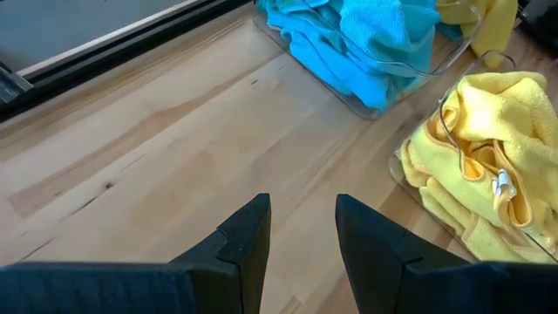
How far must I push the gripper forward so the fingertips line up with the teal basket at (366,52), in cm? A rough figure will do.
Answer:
22 cm
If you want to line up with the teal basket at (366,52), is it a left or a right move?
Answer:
right
